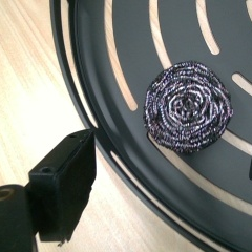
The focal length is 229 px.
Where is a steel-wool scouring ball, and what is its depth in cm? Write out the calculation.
Location: (187, 106)
Edge pixels: (148, 132), (223, 84)
Span in the image = √((223 - 148)² + (132 - 84)²) = 89 px
Actual span ≈ 5.7 cm
Distance = focal length · actual span / span in the image = 229 · 5.7 / 89 = 14.7 cm
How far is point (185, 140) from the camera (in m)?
0.144
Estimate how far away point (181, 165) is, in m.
0.179
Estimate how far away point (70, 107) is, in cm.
19.6
